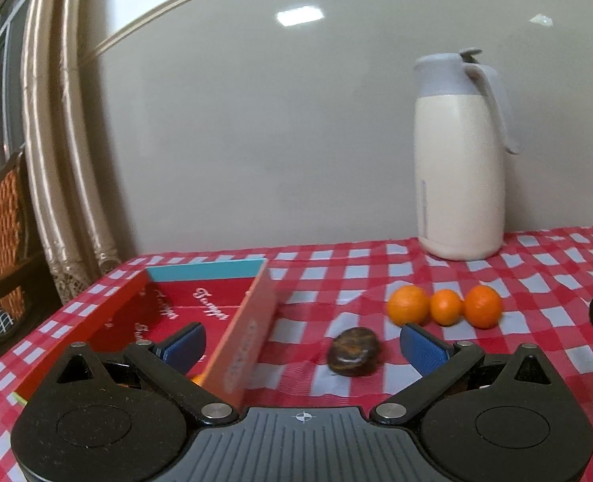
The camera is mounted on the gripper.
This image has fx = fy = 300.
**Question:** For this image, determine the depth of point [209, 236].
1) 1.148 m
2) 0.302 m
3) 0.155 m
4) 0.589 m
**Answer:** 4) 0.589 m

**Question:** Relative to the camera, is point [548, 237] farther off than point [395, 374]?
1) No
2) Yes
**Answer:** 2) Yes

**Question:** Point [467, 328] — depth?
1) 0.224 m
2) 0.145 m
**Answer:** 1) 0.224 m

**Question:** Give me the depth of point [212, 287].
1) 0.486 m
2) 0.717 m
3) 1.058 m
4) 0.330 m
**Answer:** 4) 0.330 m

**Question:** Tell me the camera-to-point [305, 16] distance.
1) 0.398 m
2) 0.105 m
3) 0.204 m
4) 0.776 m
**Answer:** 1) 0.398 m

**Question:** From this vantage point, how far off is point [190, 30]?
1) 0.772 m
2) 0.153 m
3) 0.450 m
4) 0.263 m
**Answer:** 3) 0.450 m

